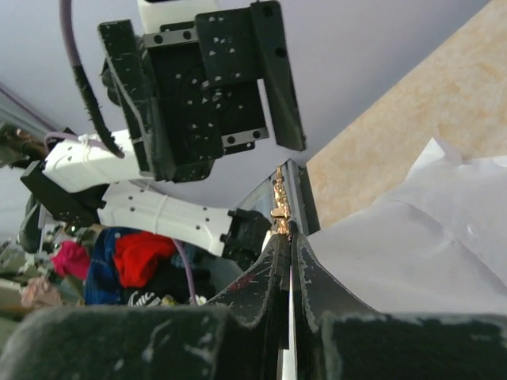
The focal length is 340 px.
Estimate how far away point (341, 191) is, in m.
0.647
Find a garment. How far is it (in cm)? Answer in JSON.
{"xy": [102, 283], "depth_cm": 80.3}
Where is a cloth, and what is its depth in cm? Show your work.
Position in the image: (69, 260)
Edge pixels: (67, 274), (74, 242)
Size in pixels = sqrt((74 - 67)**2 + (274 - 242)**2) = 33 px
Physical size ~ 24.8 cm
Depth = focal length * physical size / size in pixels = 340 * 24.8 / 33 = 255.5 cm
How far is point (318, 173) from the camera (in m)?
0.737
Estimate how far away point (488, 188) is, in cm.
41.3
